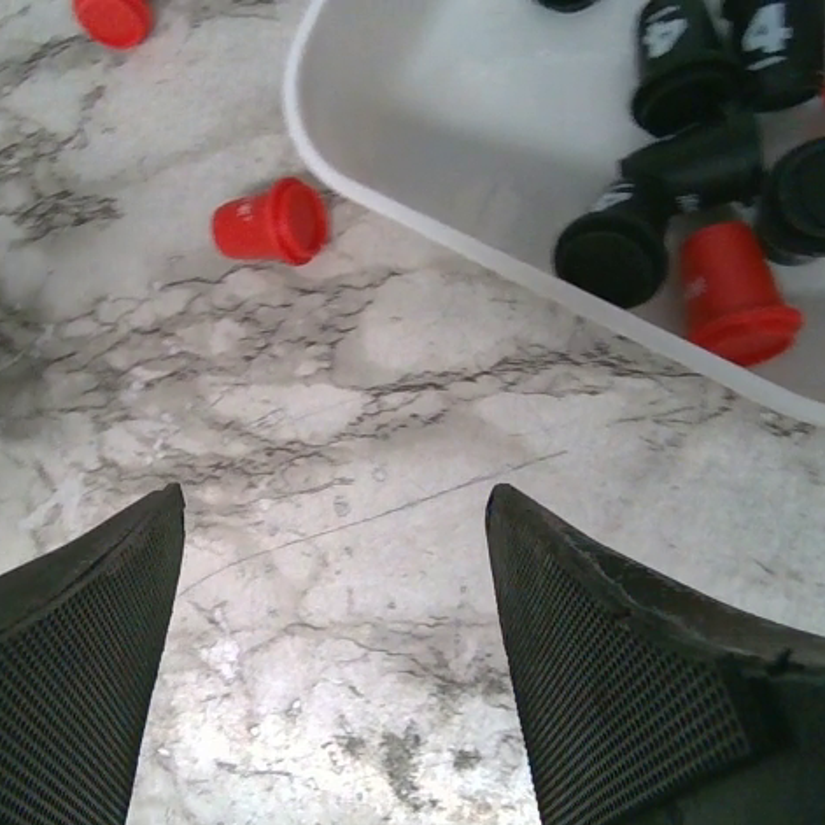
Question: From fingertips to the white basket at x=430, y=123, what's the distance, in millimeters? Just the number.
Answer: 207

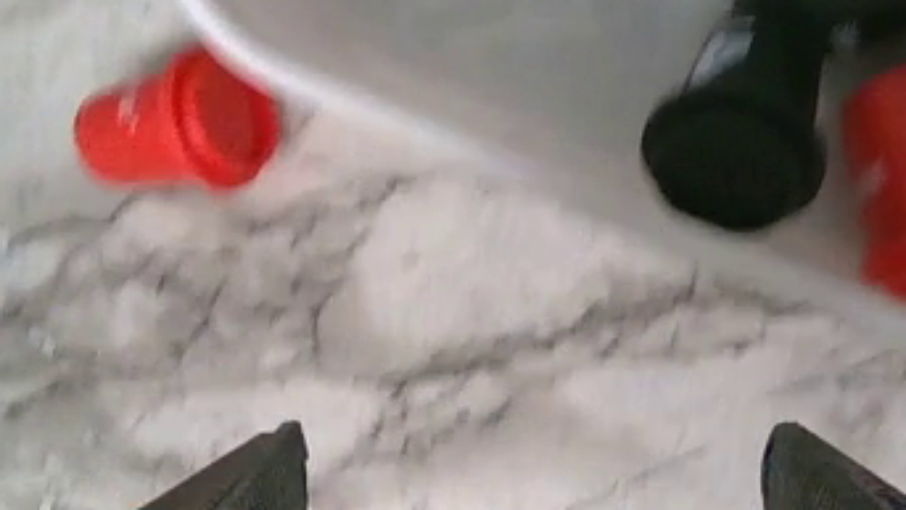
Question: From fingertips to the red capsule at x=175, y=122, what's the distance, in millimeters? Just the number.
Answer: 145

